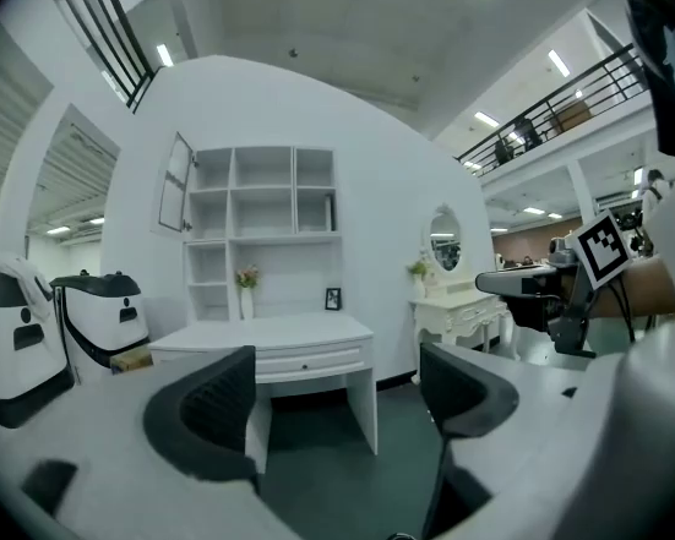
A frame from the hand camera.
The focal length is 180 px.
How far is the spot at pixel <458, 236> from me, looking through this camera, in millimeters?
Approximately 1684 mm
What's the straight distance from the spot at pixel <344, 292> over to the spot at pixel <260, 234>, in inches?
Approximately 28.7 in
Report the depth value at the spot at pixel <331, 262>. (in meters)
Approximately 1.384 m
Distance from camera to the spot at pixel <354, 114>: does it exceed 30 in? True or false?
True
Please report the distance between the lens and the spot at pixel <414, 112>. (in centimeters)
Approximately 416.0 cm
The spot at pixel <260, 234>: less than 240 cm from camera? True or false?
True
